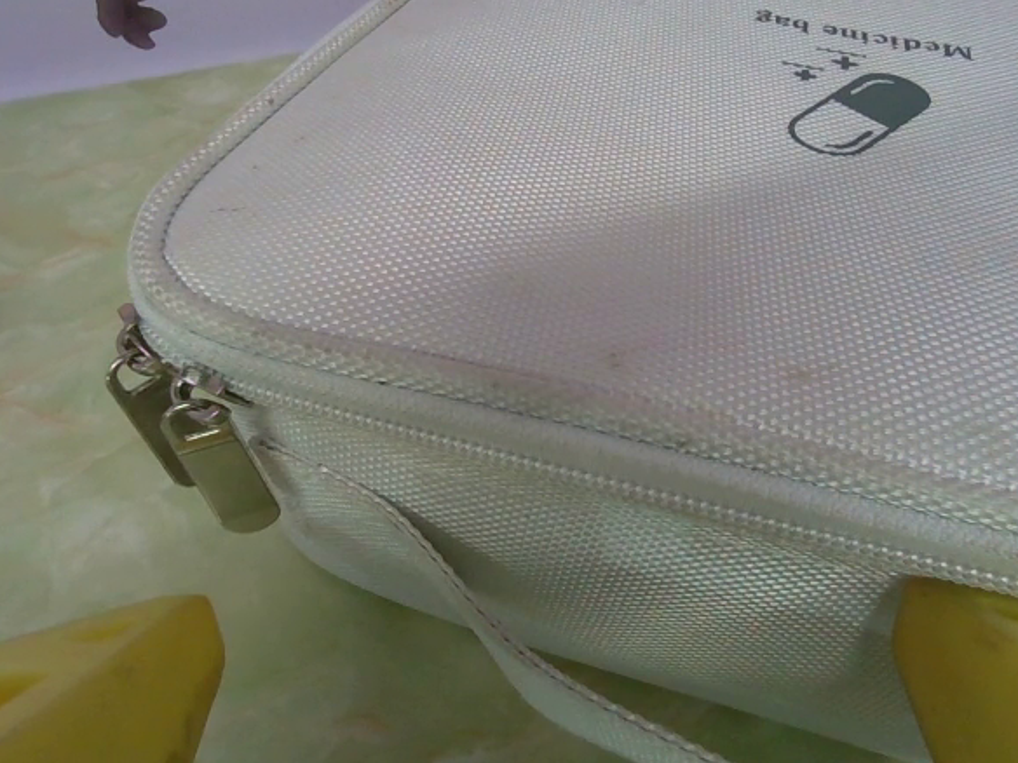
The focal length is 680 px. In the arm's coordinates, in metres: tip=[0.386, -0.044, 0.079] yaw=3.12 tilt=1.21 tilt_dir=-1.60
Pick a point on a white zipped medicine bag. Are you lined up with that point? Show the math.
White zipped medicine bag: at (591, 251)
Spot straight below the gripper: (557, 721)
Error right in the picture: about 0.007 m
Error up in the picture: about 0.050 m
Picture right, in the arm's axes = (cos(yaw), sin(yaw)) = (cos(3.12), sin(3.12)) = (-1.000, 0.022)
Picture up, in the arm's axes = (-sin(yaw), cos(yaw)) = (-0.022, -1.000)
Move = error right * picture right + error up * picture up = 0.007 * (-1.000, 0.022) + 0.050 * (-0.022, -1.000) = (-0.008, -0.050) m
New position = tip + move = (0.386, -0.044) + (-0.008, -0.050) = (0.378, -0.094) m
Length of the move = sqrt((-0.008)^2 + (-0.050)^2) = 0.051 m
Lined up (within 0.02 m)? 0.051 >= 0.02, so no
